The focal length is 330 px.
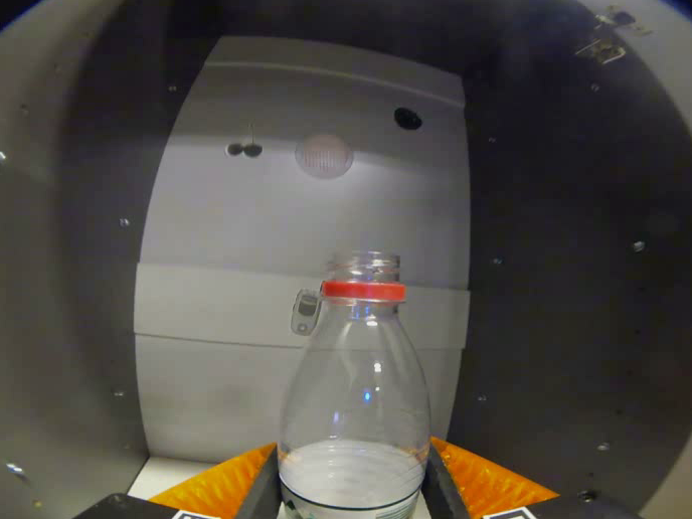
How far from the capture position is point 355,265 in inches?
4.52

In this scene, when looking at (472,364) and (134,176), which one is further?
(472,364)

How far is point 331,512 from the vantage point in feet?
0.270

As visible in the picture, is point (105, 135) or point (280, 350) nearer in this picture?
point (105, 135)

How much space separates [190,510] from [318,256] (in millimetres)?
270

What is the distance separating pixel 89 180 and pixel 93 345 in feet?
0.441

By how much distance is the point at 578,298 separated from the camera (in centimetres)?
20.0

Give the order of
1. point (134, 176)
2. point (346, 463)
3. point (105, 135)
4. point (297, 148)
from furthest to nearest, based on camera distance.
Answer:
point (297, 148), point (134, 176), point (105, 135), point (346, 463)

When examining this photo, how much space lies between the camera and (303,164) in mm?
326

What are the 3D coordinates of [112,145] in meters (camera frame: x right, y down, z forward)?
(-0.171, -0.101, 0.177)

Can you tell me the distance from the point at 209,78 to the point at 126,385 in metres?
0.393

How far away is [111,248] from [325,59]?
1.173 feet

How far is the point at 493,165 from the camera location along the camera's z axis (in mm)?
330

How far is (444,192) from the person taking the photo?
0.364 meters

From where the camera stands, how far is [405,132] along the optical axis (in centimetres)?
36.2

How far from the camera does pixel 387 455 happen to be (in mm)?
91

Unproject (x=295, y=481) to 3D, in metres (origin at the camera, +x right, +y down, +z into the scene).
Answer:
(-0.019, 0.092, 0.091)
